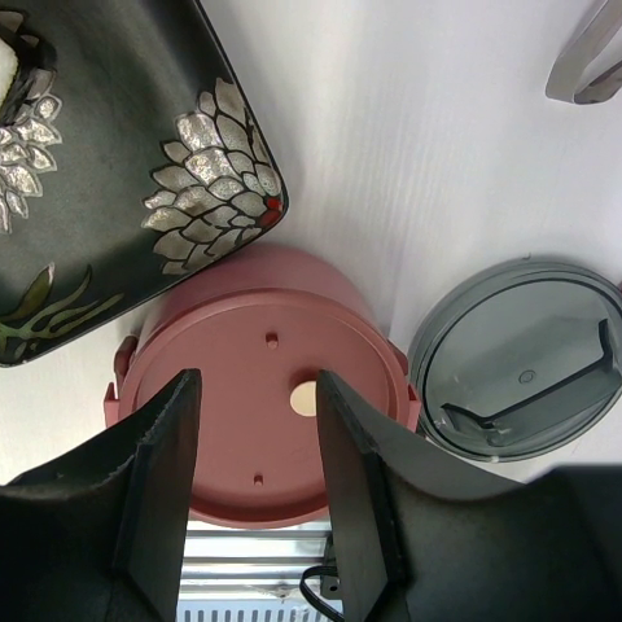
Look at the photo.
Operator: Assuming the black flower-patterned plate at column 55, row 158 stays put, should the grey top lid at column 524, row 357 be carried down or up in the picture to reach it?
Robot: up
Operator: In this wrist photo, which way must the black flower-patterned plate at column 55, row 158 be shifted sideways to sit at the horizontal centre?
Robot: right
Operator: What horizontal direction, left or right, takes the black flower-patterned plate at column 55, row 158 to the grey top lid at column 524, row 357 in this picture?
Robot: right
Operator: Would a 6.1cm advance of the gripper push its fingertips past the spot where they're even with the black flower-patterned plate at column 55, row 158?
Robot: No
